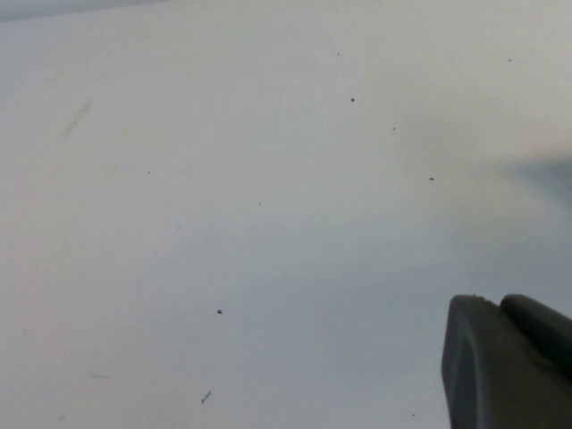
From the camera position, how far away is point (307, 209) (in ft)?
1.06

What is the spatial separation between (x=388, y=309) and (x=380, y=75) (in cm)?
21.3

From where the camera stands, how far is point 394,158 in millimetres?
343

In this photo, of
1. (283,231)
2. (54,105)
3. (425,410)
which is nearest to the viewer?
(425,410)

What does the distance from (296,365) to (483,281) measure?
10.1cm

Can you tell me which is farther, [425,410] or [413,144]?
[413,144]

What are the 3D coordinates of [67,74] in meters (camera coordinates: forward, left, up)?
(0.474, 0.187, 0.128)

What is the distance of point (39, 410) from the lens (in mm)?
256

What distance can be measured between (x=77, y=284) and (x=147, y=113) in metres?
0.16

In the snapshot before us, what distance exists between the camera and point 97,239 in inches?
13.02

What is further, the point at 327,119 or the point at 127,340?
the point at 327,119

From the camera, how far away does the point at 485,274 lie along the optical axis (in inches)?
10.61

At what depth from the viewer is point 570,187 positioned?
304mm

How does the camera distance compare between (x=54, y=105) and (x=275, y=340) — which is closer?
(x=275, y=340)

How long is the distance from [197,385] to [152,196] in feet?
0.47

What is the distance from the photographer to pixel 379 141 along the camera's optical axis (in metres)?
0.36

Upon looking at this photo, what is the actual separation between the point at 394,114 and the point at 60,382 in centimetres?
26.4

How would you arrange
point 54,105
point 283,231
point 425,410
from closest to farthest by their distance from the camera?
point 425,410 → point 283,231 → point 54,105

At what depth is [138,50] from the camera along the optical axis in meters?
0.48

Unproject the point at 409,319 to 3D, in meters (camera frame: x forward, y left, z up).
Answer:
(0.259, -0.061, -0.047)

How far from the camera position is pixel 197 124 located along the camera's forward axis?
1.302 ft

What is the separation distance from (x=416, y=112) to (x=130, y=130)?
0.21 meters

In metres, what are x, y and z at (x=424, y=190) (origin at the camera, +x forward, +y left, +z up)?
(0.319, -0.083, 0.018)
